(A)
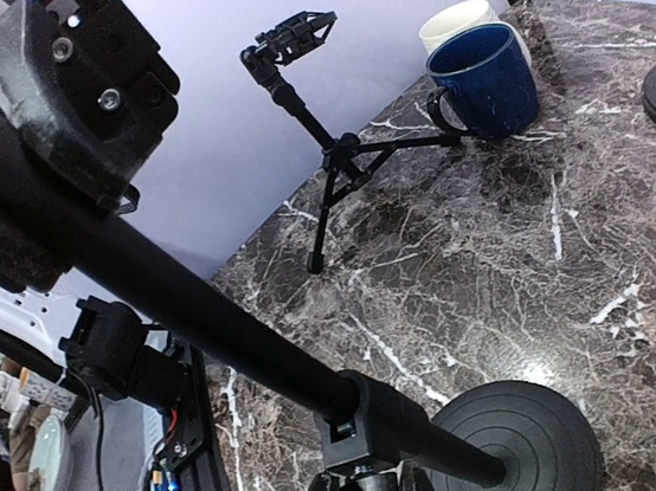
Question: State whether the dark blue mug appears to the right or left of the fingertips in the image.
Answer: right

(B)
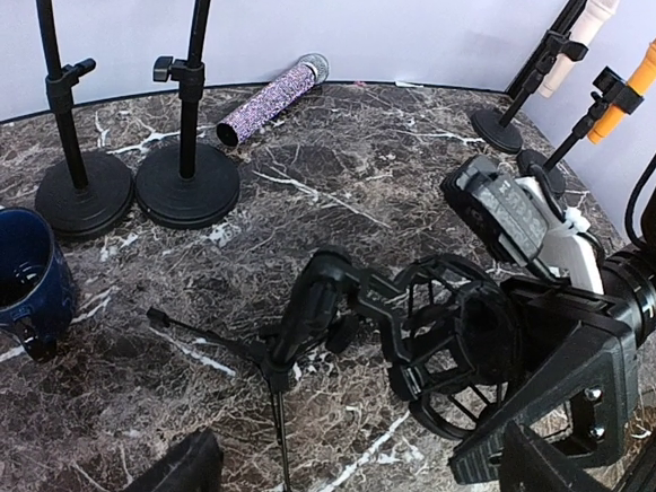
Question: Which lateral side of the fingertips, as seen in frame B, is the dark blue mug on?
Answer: left

